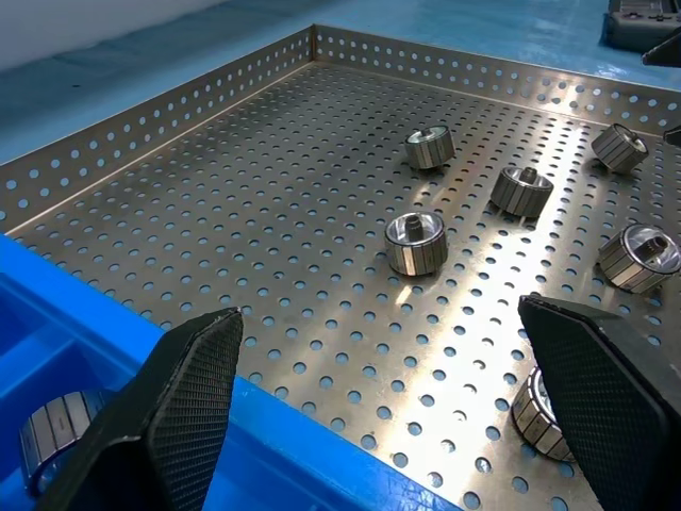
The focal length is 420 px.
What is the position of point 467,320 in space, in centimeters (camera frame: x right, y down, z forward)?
(6.7, 3.3, 22.4)

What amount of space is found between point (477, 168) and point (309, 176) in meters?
0.133

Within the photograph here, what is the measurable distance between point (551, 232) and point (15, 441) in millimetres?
303

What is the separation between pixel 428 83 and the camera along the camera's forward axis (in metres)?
0.449

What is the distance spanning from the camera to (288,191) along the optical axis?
0.309m

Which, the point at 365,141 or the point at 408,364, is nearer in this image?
the point at 408,364

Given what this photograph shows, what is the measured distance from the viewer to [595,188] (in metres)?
0.315

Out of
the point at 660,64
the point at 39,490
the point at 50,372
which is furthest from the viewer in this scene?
the point at 660,64

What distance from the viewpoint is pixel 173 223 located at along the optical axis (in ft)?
0.912

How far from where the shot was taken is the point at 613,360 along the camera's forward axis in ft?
0.227

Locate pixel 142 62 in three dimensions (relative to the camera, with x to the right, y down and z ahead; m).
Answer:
(-0.243, -0.241, 0.500)

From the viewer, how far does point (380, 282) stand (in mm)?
242

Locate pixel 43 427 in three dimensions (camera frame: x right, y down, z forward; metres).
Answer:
(-0.102, 0.057, 0.140)

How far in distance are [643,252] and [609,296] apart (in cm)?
3.0

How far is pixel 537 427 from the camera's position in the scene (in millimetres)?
166

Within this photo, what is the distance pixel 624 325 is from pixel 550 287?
180 mm

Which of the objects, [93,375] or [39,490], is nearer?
[39,490]

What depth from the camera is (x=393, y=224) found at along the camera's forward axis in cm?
24.9

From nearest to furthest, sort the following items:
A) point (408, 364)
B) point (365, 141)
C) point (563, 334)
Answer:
point (563, 334) → point (408, 364) → point (365, 141)

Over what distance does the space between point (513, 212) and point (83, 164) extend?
0.315 m

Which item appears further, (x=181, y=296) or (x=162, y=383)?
(x=181, y=296)

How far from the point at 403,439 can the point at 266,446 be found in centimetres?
8.0

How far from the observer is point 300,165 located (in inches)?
13.04
